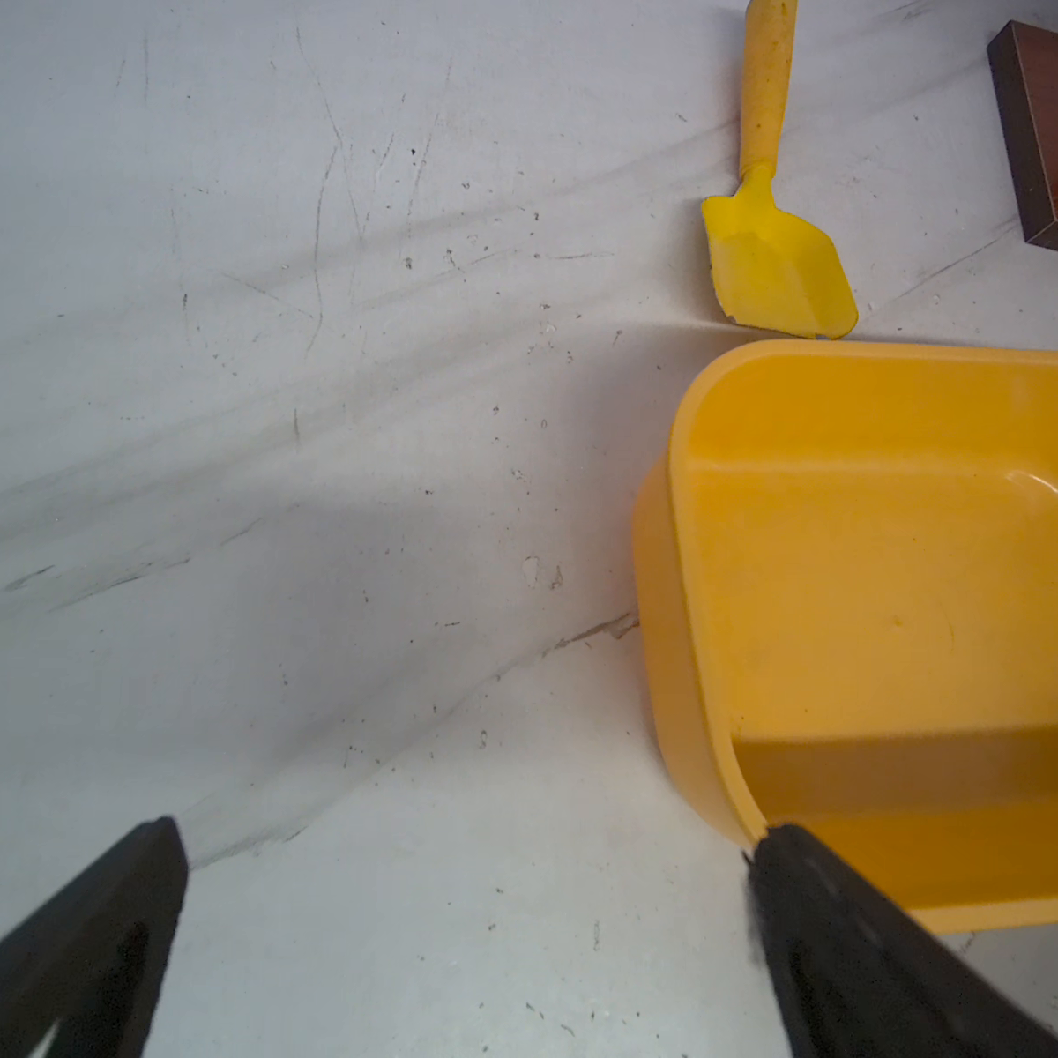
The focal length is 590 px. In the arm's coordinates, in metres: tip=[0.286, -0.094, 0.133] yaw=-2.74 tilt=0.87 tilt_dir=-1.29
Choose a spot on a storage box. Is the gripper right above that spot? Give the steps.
Storage box: pixel (927, 585)
Going straight down, the gripper lands at: (431, 817)
Gap right in the image ≈ 0.208 m
Gap up in the image ≈ 0.083 m
Image right, in the arm's axes = (cos(yaw), sin(yaw)) = (cos(-2.74), sin(-2.74)) = (-0.920, -0.391)
Image up, in the arm's axes = (-sin(yaw), cos(yaw)) = (0.391, -0.920)
Move = gap right · image right + gap up · image up = 0.208 · (-0.920, -0.391) + 0.083 · (0.391, -0.920) = (-0.159, -0.158) m
New position = tip + move = (0.286, -0.094) + (-0.159, -0.158) = (0.127, -0.252) m
Length of the move = √((-0.159)² + (-0.158)²) = 0.224 m
Lined up (within 0.02 m)? 0.224 ≥ 0.02, so no
